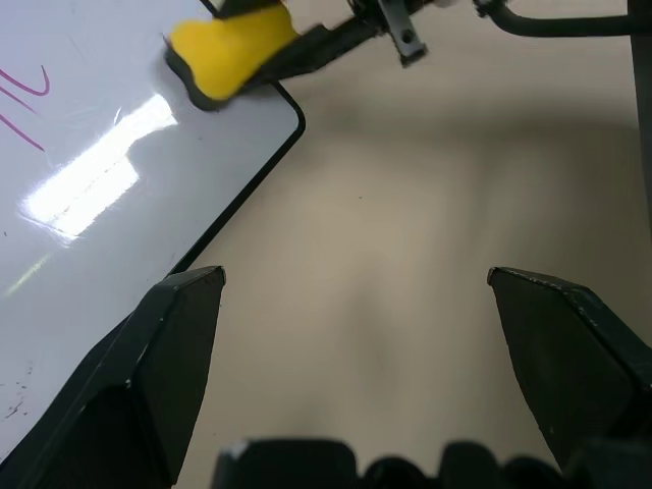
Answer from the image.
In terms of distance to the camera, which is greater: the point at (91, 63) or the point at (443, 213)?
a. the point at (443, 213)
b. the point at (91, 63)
a
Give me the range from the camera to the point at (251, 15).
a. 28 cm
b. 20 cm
b
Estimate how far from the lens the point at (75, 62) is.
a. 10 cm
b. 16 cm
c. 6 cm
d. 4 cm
b
